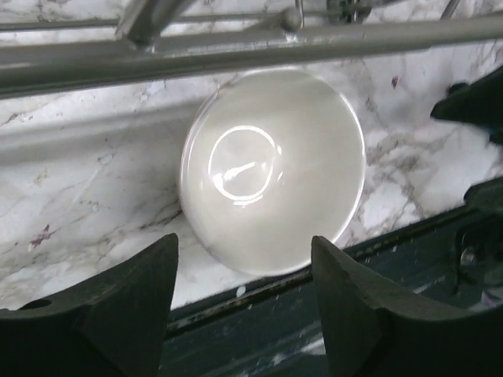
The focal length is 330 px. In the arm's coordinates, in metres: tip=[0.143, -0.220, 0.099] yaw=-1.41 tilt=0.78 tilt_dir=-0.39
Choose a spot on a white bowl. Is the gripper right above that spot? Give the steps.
White bowl: at (271, 174)
Going straight down, the gripper lands at: (206, 211)
Offset right in the image ≈ 0.061 m
Offset up in the image ≈ 0.012 m
Image right, in the arm's axes = (cos(yaw), sin(yaw)) = (cos(-1.41), sin(-1.41)) = (0.160, -0.987)
Image up, in the arm's axes = (-sin(yaw), cos(yaw)) = (0.987, 0.160)
Move = offset right × image right + offset up × image up = 0.061 × (0.160, -0.987) + 0.012 × (0.987, 0.160) = (0.022, -0.058) m
New position = tip + move = (0.143, -0.220) + (0.022, -0.058) = (0.165, -0.278) m
Length of the move = √(0.022² + (-0.058)²) = 0.062 m
Lined up (within 0.02 m)? 0.062 ≥ 0.02, so no
